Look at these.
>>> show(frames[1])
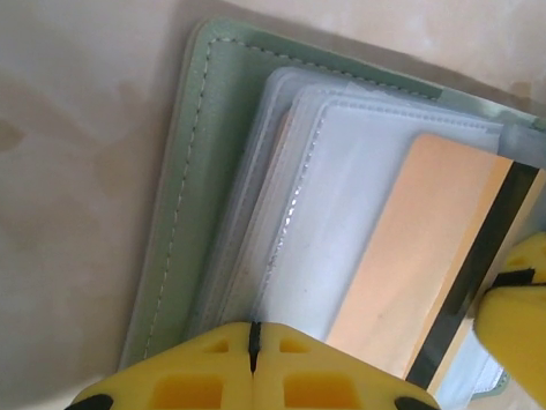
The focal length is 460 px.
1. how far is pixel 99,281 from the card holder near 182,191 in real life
2.3 cm.
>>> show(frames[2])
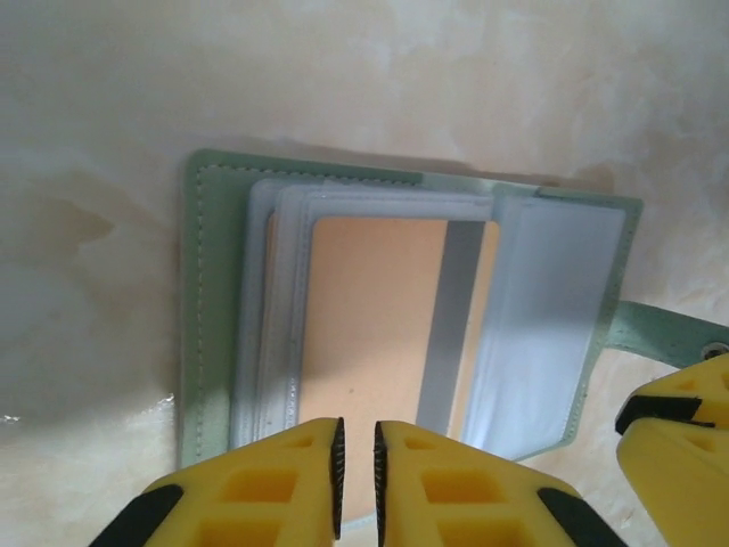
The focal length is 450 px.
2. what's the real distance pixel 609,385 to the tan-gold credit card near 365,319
15.0 cm.
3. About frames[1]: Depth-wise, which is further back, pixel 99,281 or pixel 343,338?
Pixel 343,338.
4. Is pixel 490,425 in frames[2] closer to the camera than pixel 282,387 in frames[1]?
Nope.
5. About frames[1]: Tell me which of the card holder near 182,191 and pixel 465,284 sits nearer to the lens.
The card holder near 182,191.
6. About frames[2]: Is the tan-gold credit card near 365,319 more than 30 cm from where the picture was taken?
Nope.
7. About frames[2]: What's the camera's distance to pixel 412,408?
13.0 cm.
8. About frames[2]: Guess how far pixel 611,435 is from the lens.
21.8 cm.
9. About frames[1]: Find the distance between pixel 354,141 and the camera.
8.6 cm.
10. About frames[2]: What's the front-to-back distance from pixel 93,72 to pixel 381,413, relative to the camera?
4.6 cm.
